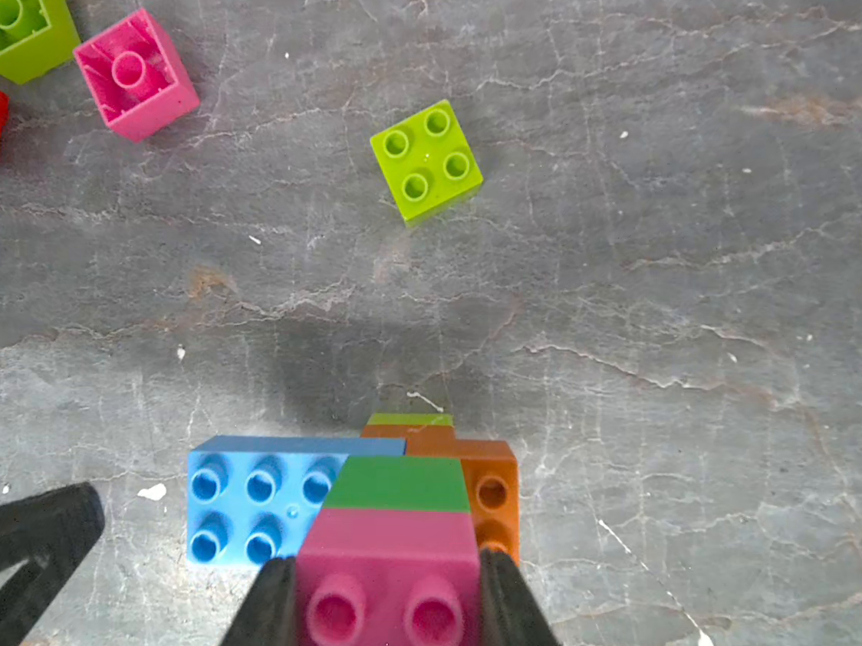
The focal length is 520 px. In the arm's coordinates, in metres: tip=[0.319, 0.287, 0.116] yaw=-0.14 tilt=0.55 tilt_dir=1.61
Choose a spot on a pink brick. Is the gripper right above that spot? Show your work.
Pink brick: at (385, 637)
Where the gripper would land: (388, 582)
Offset right in the picture ≈ 0.000 m
Offset up in the picture ≈ -0.003 m
Picture right, in the arm's axes = (cos(yaw), sin(yaw)) = (cos(-0.14), sin(-0.14)) = (0.990, -0.140)
Picture up, in the arm's axes = (-sin(yaw), cos(yaw)) = (0.140, 0.990)
Move = offset right × picture right + offset up × picture up = 0.000 × (0.990, -0.140) + (-0.003) × (0.140, 0.990) = (0.000, -0.003) m
New position = tip + move = (0.319, 0.287) + (0.000, -0.003) = (0.319, 0.284) m
Distance to move = √(0.000² + (-0.003)²) = 0.003 m
Lined up (within 0.02 m)? 0.003 < 0.02, so yes
